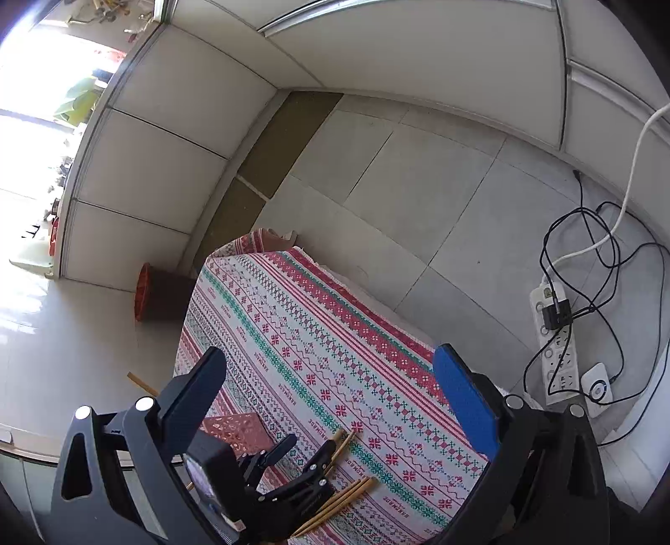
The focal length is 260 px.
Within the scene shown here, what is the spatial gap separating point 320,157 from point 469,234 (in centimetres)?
51.6

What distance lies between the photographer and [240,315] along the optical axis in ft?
1.368

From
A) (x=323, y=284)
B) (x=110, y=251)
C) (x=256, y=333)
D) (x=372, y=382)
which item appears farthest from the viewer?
(x=110, y=251)

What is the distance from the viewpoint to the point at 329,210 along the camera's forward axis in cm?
68.0

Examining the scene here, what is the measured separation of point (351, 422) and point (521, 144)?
603mm

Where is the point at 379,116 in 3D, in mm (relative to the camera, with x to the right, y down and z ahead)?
(140, -465, 635)

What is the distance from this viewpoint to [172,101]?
26.37 inches

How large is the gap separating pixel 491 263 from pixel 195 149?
1.088 metres

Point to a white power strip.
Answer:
(556, 347)

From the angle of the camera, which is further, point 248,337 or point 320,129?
point 320,129

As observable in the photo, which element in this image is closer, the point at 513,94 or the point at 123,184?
the point at 513,94

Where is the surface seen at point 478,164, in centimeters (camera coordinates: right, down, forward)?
(31.5, -24.2, 44.8)

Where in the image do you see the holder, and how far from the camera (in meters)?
(234, 429), 0.304 meters

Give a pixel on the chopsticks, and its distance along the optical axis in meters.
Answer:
[347, 495], 0.230 meters

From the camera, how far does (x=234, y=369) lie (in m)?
0.405

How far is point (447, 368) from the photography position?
0.304ft

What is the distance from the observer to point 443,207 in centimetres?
48.8

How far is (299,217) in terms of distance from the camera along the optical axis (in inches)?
29.57

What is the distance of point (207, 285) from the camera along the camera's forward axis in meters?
0.498

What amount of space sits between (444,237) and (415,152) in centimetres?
23.3
